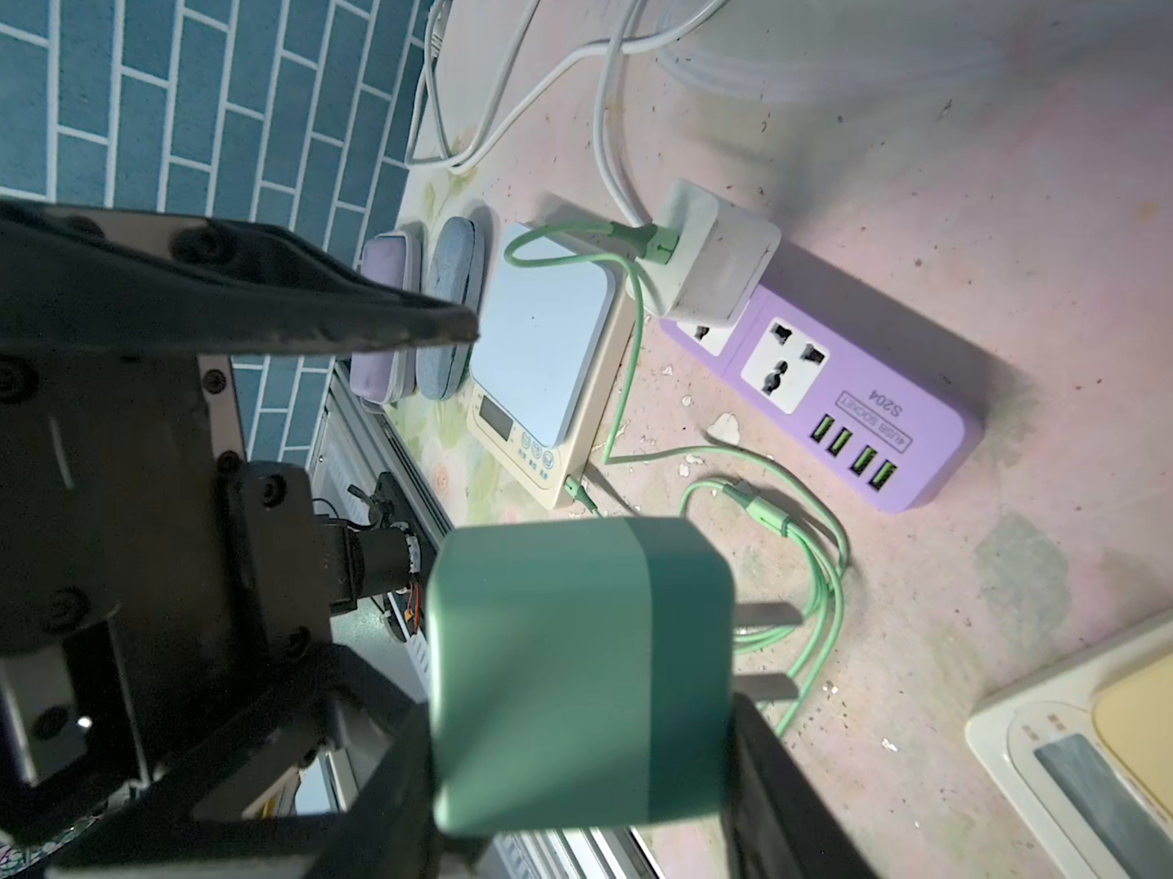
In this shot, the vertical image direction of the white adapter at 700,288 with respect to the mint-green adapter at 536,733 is up.
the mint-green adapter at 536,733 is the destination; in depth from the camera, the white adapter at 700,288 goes closer
